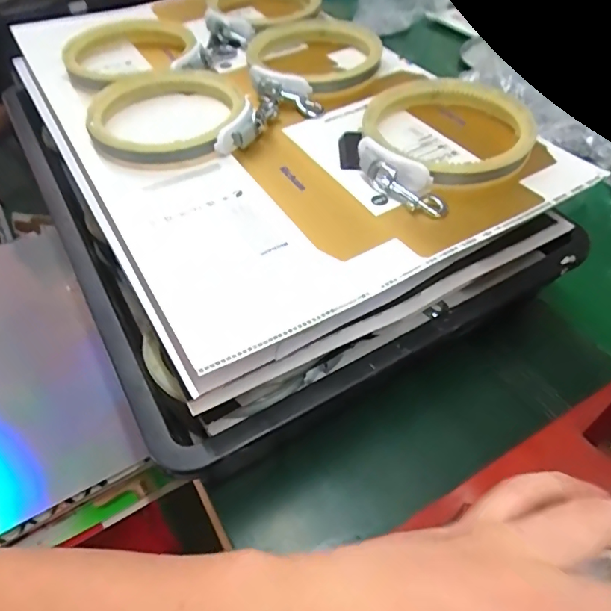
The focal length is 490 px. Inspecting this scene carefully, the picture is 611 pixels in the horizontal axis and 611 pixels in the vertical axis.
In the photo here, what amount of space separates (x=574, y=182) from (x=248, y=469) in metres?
0.302

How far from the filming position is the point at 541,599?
0.171 metres

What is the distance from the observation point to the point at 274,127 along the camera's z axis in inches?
15.74

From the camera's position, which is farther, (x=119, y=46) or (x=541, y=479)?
(x=119, y=46)

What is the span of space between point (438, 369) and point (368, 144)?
17.9 centimetres

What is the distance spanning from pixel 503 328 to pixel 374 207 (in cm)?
15.7

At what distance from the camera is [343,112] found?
0.407 meters

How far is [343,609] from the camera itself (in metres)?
0.175

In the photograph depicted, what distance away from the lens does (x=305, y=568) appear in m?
0.192

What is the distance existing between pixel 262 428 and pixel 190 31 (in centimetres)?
40.0

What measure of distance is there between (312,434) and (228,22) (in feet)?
1.354

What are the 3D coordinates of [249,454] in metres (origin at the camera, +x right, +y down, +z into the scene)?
(-0.040, 0.107, 0.350)

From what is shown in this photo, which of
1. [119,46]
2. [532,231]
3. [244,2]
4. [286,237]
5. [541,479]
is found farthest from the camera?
[244,2]

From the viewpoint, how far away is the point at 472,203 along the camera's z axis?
33.1 centimetres

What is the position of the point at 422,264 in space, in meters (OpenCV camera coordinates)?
(0.069, -0.025, 0.289)

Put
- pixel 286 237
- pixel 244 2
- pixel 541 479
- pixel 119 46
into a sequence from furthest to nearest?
1. pixel 244 2
2. pixel 119 46
3. pixel 286 237
4. pixel 541 479

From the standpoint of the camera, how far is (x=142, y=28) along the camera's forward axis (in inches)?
18.84

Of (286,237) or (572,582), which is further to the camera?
(286,237)

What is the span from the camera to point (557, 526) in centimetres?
19.1

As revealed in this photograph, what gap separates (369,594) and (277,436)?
0.607ft

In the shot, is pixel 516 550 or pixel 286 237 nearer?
pixel 516 550

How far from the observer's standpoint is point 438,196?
324 mm

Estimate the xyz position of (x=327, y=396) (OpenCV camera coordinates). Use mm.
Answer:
(14, 56, 301)
